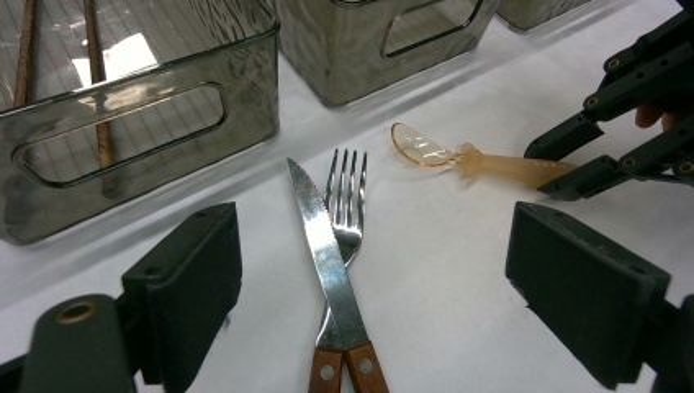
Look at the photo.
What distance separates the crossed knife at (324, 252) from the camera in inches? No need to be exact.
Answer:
7 inches.
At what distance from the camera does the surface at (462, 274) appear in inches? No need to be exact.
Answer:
8 inches.
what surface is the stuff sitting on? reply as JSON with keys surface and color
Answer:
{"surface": "flat tabletop or covering", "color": "white"}
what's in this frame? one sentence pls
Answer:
A knife and fork lie crossed on a white surface between dark gripper jaws, with an amber spoon held by another gripper and smoky clear bins behind.
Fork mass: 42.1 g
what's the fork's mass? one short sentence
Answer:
The fork's mass is 42.1 g.
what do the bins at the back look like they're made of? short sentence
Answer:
They look like see-through, smoky grey plastic.
